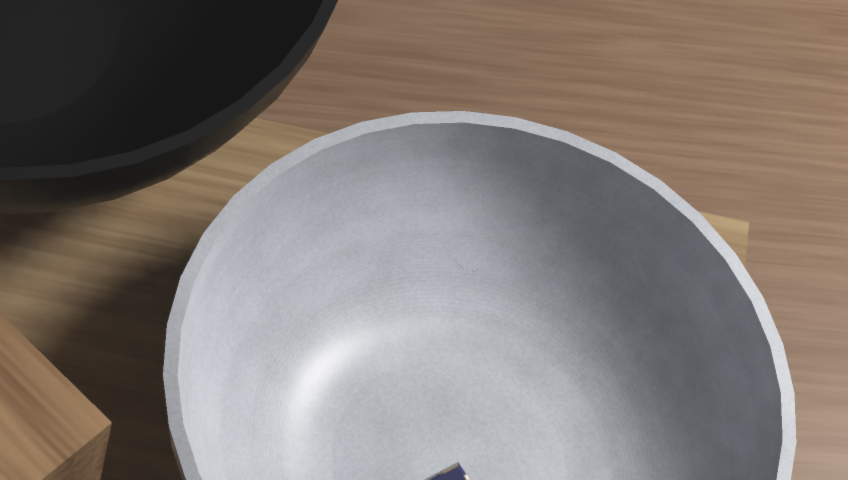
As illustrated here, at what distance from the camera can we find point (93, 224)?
679 mm

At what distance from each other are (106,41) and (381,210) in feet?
0.268

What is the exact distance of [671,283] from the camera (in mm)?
667

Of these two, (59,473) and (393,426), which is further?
(393,426)

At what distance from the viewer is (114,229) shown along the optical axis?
2.228 feet

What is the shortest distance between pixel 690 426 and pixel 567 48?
4.42 inches

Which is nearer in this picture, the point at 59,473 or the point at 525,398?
the point at 59,473

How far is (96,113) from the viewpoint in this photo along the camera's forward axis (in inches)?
27.06

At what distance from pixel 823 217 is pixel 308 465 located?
147 mm

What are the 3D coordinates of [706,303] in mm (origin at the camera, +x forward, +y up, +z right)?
(661, -14, 62)

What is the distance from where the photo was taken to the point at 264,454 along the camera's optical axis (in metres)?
0.649

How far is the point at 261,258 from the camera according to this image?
65.4 centimetres

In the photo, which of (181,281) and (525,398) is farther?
(525,398)

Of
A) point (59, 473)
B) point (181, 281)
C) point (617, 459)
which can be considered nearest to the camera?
point (59, 473)

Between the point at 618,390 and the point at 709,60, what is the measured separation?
102 mm

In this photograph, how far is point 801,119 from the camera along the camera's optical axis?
28.71 inches

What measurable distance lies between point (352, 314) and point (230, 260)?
0.039m

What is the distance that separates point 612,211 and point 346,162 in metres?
0.061

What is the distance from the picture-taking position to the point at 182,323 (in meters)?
0.621

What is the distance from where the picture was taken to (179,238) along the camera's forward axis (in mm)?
681

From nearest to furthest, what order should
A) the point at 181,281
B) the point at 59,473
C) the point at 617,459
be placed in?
the point at 59,473 < the point at 181,281 < the point at 617,459

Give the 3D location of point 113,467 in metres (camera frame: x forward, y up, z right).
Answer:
(0.650, -0.049, -0.067)

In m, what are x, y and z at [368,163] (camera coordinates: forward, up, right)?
(0.661, 0.017, -0.012)
